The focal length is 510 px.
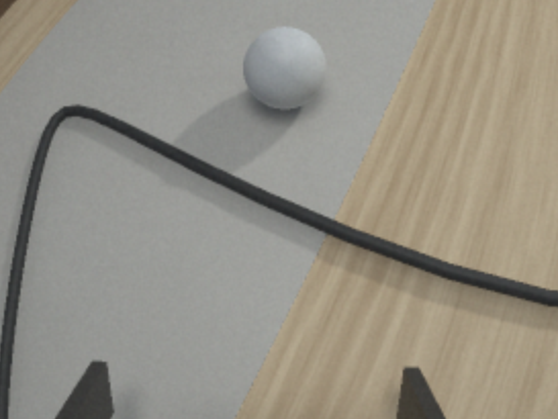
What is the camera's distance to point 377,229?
0.708 ft

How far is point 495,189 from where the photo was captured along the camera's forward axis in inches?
8.50

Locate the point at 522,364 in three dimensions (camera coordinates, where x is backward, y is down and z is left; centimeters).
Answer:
(-18.0, 6.0, -9.7)

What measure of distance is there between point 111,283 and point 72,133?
9.8cm

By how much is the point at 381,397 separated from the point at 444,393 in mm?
25

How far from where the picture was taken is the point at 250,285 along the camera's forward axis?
0.212 m

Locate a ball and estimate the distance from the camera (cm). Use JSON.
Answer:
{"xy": [285, 68], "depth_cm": 21.9}

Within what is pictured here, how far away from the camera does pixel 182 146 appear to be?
0.825 ft

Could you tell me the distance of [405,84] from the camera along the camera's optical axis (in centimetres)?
24.9

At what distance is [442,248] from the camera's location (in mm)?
207

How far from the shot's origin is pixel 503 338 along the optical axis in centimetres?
18.6

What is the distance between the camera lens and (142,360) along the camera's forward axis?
0.204m

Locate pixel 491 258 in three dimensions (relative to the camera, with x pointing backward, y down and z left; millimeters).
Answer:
(-202, 20, -90)
